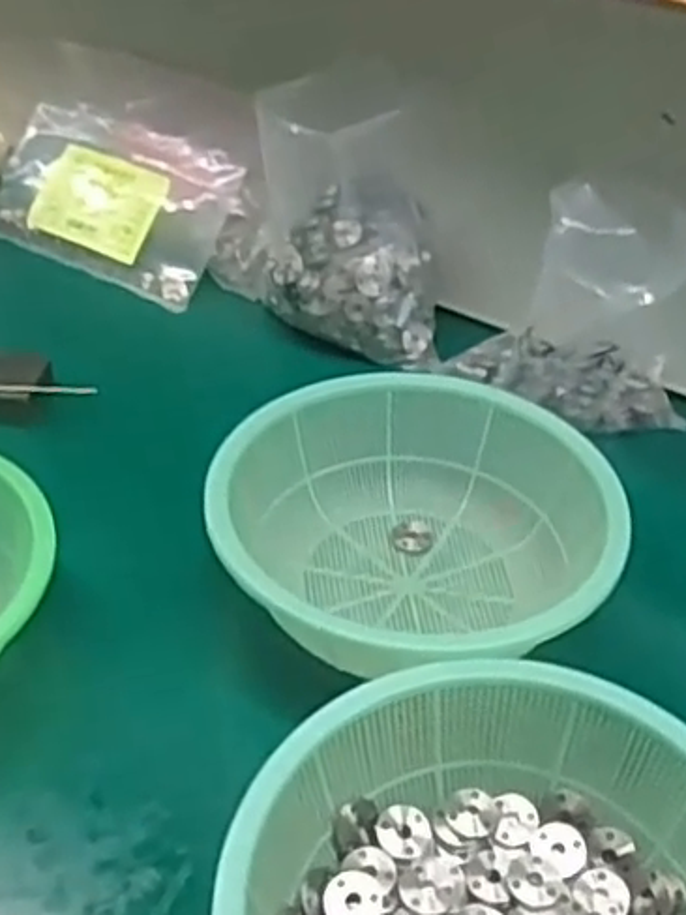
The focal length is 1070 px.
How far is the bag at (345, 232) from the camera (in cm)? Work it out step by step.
Endpoints: (362, 59), (374, 363)
Real span ≈ 18.5 cm
Span in pixels = √((374 − 362)² + (363 − 59)²) = 304 px
Distance = focal length × real span ÷ span in pixels = 1070 × 18.5 ÷ 304 = 65.1 cm
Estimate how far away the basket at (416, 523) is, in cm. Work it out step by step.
Endpoints: (205, 523), (630, 523)
Real span ≈ 20.2 cm
Span in pixels = 630 − 205 = 425 px
Distance = focal length × real span ÷ span in pixels = 1070 × 20.2 ÷ 425 = 50.9 cm
